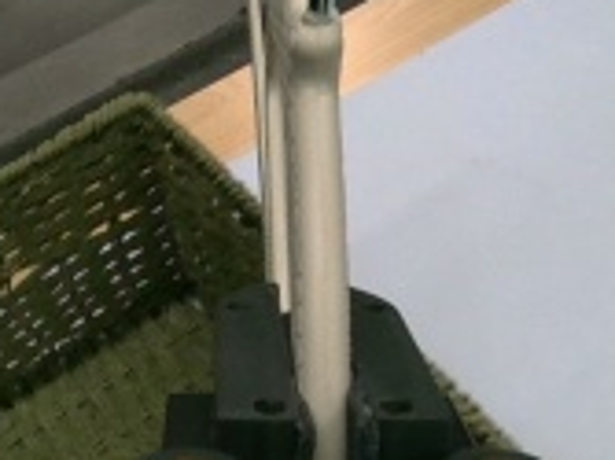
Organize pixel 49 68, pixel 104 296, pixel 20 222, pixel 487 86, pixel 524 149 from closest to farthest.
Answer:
pixel 20 222, pixel 104 296, pixel 524 149, pixel 487 86, pixel 49 68

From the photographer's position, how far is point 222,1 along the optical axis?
67.06 inches

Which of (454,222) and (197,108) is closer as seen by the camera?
(454,222)

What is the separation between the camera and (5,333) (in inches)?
13.68

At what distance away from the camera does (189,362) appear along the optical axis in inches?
14.83

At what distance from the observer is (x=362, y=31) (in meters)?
0.59

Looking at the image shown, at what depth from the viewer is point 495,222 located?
0.43 metres

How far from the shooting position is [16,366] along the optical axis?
36.5 centimetres

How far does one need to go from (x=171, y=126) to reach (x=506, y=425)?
0.19 m

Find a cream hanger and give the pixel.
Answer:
(318, 233)

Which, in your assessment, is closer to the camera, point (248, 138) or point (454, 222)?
point (454, 222)

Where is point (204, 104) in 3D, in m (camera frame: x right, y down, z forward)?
(-0.071, -0.084, 0.547)

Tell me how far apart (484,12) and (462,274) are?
258mm

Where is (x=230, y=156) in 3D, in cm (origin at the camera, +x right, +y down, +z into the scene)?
(-5.0, -4.6, 50.6)

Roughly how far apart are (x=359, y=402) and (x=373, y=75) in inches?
19.32

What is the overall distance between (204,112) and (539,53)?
0.22 metres

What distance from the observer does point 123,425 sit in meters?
0.35

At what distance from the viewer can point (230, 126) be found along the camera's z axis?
1.727ft
